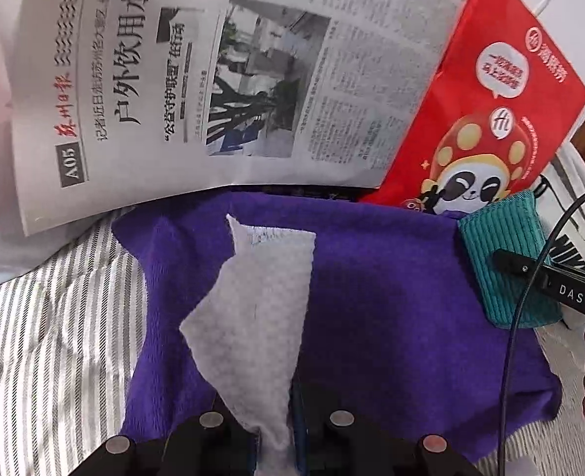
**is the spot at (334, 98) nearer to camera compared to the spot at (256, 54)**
No

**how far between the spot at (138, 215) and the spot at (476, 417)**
291 mm

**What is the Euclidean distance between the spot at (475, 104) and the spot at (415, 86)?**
69 mm

